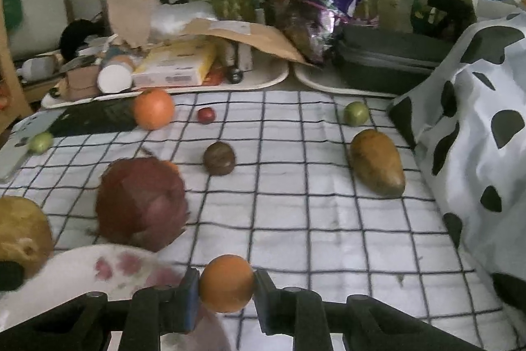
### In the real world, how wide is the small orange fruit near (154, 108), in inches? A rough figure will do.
That'd be about 2 inches.

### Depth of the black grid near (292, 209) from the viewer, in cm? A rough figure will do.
About 26 centimetres from the camera.

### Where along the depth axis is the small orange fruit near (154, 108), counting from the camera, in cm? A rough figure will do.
34 centimetres, roughly.

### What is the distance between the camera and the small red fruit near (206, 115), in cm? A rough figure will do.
35 centimetres or so.

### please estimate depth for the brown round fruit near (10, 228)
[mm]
Around 136 millimetres.

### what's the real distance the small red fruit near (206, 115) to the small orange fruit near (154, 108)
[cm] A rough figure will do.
6 centimetres

